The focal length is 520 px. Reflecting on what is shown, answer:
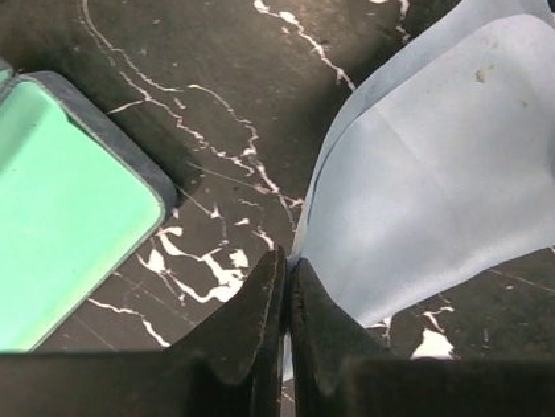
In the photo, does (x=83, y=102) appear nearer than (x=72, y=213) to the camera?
Yes

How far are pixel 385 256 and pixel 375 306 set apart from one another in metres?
0.02

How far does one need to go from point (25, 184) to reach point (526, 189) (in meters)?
0.18

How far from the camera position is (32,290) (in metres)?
0.22

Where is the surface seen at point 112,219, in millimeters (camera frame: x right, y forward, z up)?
(-62, 198, -4)

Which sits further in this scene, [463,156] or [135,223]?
[135,223]

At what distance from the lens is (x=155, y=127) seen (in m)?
0.18

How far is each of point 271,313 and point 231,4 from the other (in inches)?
4.15

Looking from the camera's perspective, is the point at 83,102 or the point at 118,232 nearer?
the point at 83,102

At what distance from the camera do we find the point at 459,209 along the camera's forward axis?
0.14m

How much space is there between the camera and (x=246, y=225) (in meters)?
0.19

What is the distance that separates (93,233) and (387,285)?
117 millimetres

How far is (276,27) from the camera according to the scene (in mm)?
162

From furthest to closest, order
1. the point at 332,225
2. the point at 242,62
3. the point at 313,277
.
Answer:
the point at 242,62 → the point at 332,225 → the point at 313,277

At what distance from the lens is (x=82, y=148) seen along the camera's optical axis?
19.0cm

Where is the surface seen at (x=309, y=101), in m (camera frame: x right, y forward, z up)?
(0.011, 0.169, 0.035)

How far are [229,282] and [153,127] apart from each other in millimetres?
65

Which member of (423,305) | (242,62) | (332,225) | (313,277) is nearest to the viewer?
(313,277)

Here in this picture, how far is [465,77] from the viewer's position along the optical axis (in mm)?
125

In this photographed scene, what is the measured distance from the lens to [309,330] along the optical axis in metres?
0.09

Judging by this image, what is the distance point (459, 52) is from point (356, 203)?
1.84 inches

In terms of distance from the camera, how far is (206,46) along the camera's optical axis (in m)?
0.17

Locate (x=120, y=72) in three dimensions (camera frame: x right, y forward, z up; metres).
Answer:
(-0.053, 0.177, 0.047)
